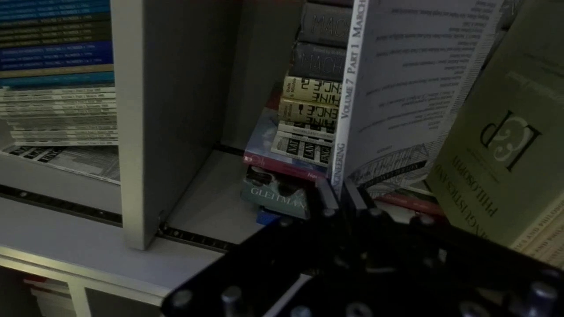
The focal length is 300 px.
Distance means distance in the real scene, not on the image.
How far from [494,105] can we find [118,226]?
43.2cm

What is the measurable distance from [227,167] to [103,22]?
27.3cm

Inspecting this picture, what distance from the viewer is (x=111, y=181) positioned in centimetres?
42.4

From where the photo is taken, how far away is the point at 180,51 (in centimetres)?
29.0

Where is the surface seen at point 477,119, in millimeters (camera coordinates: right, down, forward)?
(204, -40, 307)

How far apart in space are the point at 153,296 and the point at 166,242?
6.1 cm

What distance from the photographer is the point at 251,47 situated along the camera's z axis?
503mm

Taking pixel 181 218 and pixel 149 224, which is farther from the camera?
pixel 181 218

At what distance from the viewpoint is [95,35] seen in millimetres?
339

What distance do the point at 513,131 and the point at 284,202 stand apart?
9.28 inches

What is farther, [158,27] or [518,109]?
[518,109]

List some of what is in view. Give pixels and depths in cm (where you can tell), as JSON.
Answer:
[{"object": "thin white-and-grey book", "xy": [396, 87]}, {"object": "grey upright panel", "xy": [152, 109], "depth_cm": 26.4}]

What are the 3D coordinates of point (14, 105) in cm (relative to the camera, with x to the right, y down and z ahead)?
(-33.9, -6.7, 39.0)

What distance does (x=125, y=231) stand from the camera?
331mm

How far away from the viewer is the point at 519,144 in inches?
9.67

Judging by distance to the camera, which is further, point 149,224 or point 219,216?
point 219,216

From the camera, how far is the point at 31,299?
0.70 m

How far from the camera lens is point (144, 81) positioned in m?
0.24
